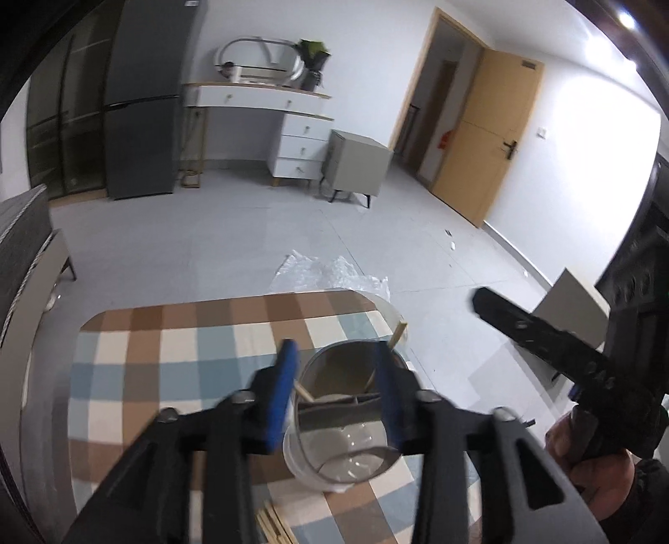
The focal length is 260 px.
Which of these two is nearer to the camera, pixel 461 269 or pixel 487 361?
pixel 487 361

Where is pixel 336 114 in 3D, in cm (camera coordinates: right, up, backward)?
(2.6, 141.6, -180.0)

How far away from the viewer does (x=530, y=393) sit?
88.4cm

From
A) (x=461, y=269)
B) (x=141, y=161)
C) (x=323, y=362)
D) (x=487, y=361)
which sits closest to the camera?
(x=323, y=362)

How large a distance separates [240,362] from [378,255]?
3.687 feet

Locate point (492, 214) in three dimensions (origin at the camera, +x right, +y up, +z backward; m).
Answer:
(1.684, 0.745, -2.288)

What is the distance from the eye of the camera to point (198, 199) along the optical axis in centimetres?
135.8

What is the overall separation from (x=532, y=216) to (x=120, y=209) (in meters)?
3.289

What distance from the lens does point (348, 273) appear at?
1.102 m

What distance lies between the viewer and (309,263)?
1140mm

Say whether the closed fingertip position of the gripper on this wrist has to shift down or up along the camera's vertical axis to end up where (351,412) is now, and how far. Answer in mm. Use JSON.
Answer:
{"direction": "down", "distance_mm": 79}

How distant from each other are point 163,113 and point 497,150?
109.88 inches

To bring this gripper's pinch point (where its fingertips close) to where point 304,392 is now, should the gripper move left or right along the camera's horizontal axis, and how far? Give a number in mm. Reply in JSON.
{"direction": "left", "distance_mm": 23}

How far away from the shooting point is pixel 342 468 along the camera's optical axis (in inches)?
7.51

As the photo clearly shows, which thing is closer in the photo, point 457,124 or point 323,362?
point 323,362

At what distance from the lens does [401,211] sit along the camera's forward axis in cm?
200.3

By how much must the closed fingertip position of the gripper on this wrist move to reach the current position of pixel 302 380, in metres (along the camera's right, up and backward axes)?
(-0.024, -0.039, -0.060)

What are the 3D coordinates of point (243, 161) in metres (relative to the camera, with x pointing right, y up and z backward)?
(-0.746, 1.020, -1.861)

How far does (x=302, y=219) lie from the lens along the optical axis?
1.472 m

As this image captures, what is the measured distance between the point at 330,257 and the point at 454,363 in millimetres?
745

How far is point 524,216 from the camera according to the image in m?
1.964

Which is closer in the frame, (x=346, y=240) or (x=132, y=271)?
(x=132, y=271)

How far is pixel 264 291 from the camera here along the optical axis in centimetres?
96.8

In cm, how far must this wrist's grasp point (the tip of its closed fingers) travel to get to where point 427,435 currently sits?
7.3

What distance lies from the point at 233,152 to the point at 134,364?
1994mm

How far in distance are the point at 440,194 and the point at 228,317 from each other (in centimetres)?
294.3

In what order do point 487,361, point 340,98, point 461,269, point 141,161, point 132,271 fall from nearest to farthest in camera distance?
1. point 132,271
2. point 487,361
3. point 141,161
4. point 461,269
5. point 340,98
